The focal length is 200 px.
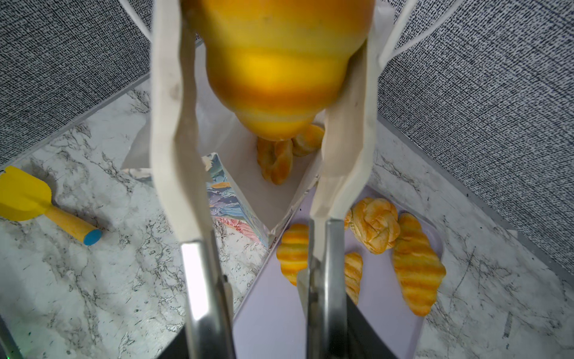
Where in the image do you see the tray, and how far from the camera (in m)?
(386, 299), 0.342 m

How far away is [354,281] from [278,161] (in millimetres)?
212

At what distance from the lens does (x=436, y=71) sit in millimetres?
364

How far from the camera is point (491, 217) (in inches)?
16.74

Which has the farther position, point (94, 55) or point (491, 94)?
point (94, 55)

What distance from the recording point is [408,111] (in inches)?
17.42

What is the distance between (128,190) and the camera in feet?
1.210

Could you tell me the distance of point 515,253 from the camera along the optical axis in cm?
39.0

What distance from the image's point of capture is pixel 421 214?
0.400 meters

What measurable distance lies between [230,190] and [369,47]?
13.2 centimetres

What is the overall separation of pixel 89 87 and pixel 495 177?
2.837ft

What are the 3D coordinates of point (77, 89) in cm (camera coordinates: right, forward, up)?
(-42.7, 42.5, 16.6)

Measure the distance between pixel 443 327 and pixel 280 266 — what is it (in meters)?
0.293

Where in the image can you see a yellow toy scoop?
[30, 199]

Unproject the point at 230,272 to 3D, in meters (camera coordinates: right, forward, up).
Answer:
(-0.081, 0.341, -0.159)

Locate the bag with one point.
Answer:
[251,173]

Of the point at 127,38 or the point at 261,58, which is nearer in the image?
the point at 261,58

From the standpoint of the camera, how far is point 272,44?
6.0cm

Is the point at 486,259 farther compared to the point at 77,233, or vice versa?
the point at 486,259

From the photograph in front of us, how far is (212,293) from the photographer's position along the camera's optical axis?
0.053 meters
